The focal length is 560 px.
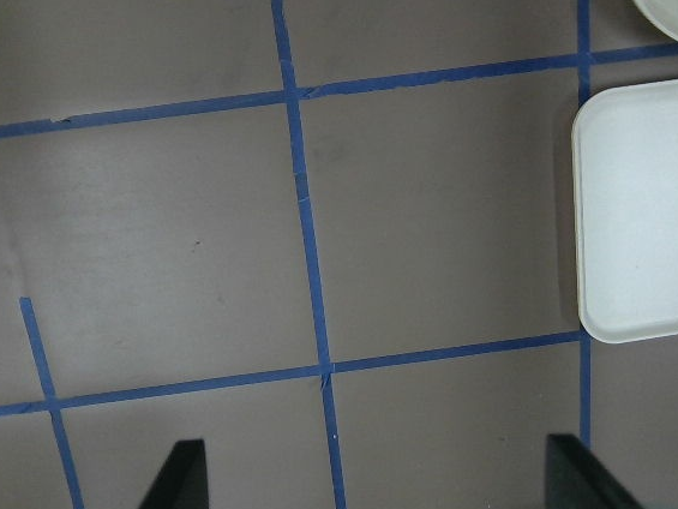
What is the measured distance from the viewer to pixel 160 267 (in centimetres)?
47.2

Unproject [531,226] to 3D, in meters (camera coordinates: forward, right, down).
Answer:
(0.483, 0.165, -0.024)

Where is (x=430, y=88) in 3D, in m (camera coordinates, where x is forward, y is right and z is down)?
(0.449, 0.073, -0.134)

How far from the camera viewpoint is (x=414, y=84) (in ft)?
1.468

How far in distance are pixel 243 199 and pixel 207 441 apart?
228 millimetres

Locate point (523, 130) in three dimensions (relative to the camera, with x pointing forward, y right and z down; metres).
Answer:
(0.462, 0.152, -0.103)

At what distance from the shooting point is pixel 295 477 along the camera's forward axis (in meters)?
0.530

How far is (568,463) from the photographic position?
0.132m

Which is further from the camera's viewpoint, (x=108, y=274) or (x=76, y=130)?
(x=108, y=274)

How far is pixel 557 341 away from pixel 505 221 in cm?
12.5

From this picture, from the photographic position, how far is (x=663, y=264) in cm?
49.7

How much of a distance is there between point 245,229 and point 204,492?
1.108 feet

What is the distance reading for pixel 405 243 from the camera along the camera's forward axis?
48.0 cm

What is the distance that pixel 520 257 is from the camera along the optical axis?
1.605ft

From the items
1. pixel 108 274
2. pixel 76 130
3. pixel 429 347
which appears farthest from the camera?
pixel 429 347

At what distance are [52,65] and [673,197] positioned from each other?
0.523m

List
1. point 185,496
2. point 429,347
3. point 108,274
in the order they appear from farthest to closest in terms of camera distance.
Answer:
point 429,347 > point 108,274 > point 185,496

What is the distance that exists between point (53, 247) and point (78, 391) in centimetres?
13.2

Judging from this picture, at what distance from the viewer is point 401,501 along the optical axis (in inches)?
21.41

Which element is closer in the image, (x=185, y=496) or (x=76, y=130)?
(x=185, y=496)

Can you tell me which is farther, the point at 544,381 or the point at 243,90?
the point at 544,381

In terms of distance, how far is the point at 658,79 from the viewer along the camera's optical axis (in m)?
0.458
